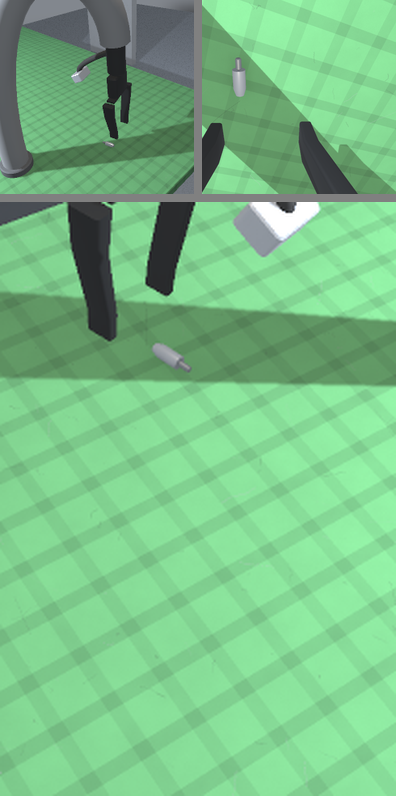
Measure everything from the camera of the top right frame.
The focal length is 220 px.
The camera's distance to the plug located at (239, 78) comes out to 7.6 inches.
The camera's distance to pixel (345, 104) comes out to 9.5 inches.
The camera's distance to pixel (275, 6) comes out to 7.2 inches.
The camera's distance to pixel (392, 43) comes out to 8.6 inches.
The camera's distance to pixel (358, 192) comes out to 12.3 inches.
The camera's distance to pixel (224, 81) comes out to 8.1 inches.
